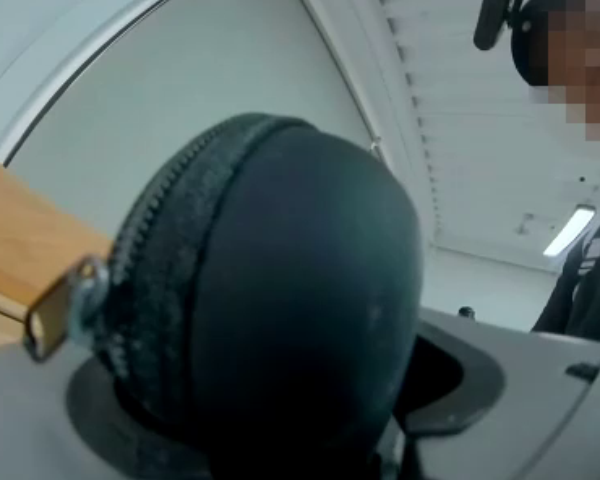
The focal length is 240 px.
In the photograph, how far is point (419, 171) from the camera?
2.261 m

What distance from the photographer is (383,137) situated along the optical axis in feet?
5.991

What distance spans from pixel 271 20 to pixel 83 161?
3.460 feet

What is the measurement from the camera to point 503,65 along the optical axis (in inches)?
40.56

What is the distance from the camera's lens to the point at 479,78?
1.205 meters

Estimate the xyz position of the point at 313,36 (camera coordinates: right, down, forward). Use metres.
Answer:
(0.093, -1.175, 1.113)

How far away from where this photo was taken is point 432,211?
9.382ft

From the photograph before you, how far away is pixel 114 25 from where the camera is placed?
424 mm

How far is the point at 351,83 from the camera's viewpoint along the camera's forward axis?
1.405 metres

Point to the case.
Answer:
[289,325]

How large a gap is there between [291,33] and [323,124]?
0.570m

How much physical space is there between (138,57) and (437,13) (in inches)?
63.98

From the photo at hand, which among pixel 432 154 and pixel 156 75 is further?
pixel 432 154

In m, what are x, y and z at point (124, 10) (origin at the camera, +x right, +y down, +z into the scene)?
(-0.495, -0.605, 0.388)

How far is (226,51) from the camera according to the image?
0.792m

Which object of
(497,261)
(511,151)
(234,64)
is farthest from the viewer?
(497,261)

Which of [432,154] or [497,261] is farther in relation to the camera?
[497,261]

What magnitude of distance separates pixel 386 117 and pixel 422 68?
0.461 meters
